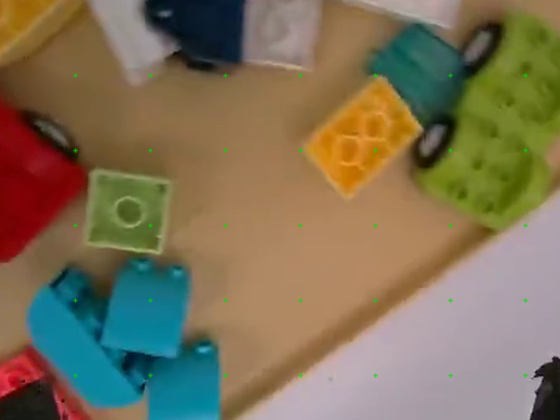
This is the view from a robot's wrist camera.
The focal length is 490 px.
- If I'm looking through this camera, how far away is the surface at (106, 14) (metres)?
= 0.177
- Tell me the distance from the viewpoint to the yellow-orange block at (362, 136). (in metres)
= 0.218
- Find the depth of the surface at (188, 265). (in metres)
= 0.237
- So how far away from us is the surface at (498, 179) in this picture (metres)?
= 0.233
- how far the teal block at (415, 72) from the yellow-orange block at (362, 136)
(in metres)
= 0.040
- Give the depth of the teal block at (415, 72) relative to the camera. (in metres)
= 0.225
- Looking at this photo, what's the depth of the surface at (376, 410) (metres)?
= 0.269
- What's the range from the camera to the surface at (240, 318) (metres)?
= 0.246
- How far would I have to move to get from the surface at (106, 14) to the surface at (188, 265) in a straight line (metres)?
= 0.115
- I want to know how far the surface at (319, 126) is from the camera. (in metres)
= 0.237
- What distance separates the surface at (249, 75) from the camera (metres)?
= 0.228
